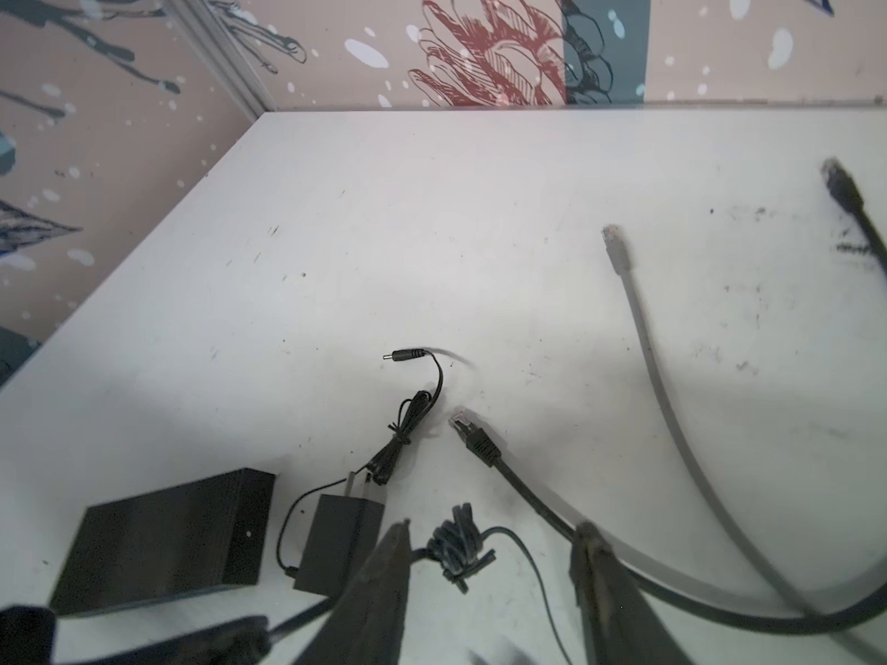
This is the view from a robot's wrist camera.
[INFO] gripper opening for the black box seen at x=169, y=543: 2.9 in.
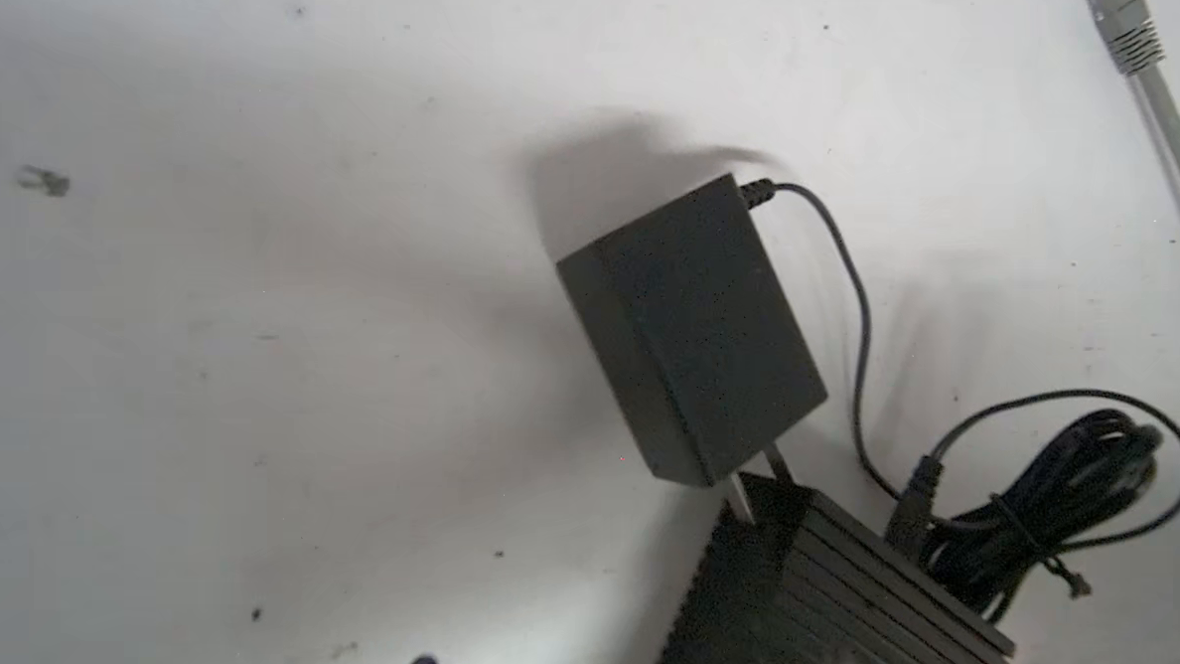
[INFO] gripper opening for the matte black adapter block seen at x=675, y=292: 1.5 in.
